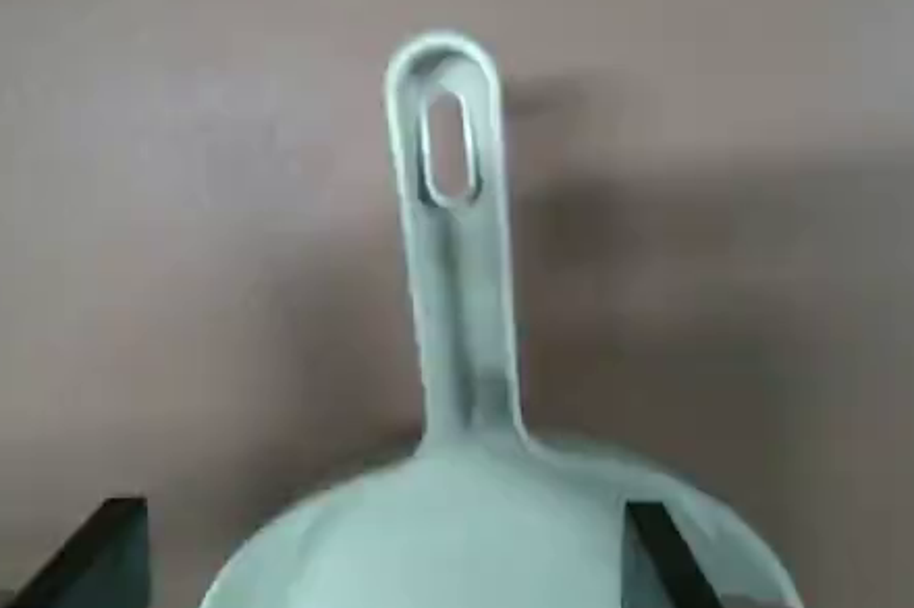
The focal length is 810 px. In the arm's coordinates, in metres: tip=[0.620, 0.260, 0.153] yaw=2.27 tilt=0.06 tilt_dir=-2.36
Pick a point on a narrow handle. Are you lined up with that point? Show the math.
Narrow handle: at (455, 239)
Going straight down, the gripper lands at: (420, 355)
Gap right in the image ≈ 0.013 m
Gap up in the image ≈ 0.045 m
Image right, in the arm's axes = (cos(yaw), sin(yaw)) = (cos(2.27), sin(2.27)) = (-0.644, 0.765)
Image up, in the arm's axes = (-sin(yaw), cos(yaw)) = (-0.765, -0.644)
Move = gap right × image right + gap up × image up = 0.013 × (-0.644, 0.765) + 0.045 × (-0.765, -0.644) = (-0.043, -0.019) m
Goal = tip + move = (0.620, 0.260) + (-0.043, -0.019) = (0.577, 0.241) m
Distance to move = √((-0.043)² + (-0.019)²) = 0.047 m
Lined up (within 0.02 m)? 0.047 ≥ 0.02, so no
